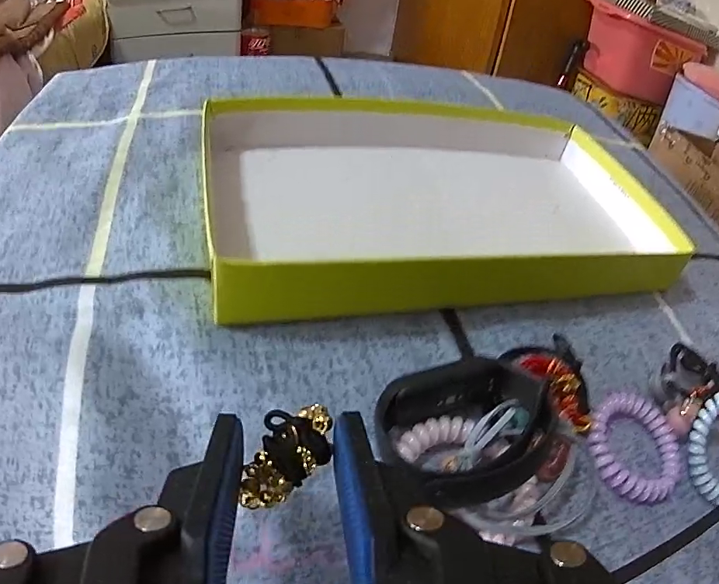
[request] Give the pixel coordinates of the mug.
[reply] not found
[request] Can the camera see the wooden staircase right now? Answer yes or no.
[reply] no
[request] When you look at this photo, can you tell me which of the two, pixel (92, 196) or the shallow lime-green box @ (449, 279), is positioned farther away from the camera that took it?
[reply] pixel (92, 196)
